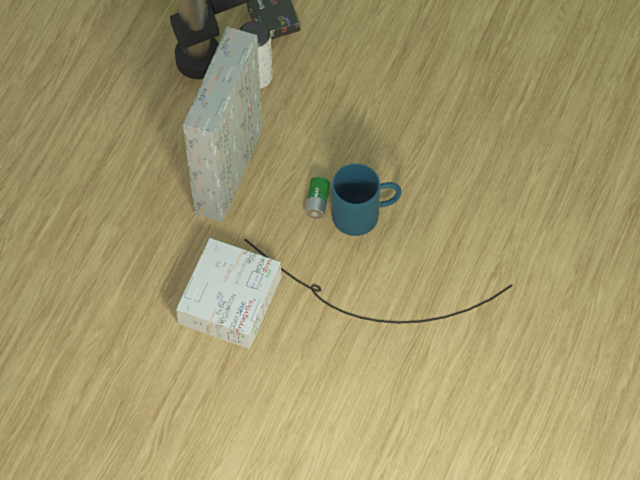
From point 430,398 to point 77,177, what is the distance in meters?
0.696

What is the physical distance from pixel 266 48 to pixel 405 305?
1.588ft

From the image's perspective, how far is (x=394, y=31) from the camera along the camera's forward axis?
317.0cm

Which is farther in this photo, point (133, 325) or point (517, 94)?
point (517, 94)

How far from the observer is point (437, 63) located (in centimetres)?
313.9

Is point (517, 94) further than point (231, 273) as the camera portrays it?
Yes

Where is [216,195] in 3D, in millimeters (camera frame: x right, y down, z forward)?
(-165, -71, 2920)

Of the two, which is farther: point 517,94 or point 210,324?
point 517,94

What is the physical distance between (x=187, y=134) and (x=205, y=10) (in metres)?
0.303

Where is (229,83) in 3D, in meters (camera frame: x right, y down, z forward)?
(-0.137, -0.238, 2.790)

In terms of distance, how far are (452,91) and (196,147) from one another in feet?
1.731

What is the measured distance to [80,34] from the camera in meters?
3.169

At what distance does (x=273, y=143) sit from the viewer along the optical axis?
3.066 m

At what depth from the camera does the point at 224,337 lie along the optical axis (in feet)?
9.475

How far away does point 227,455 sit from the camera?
280.8 centimetres

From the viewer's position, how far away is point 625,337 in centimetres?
289.8

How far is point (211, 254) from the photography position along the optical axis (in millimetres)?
2908

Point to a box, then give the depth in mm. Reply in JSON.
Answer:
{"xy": [224, 124], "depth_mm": 2797}
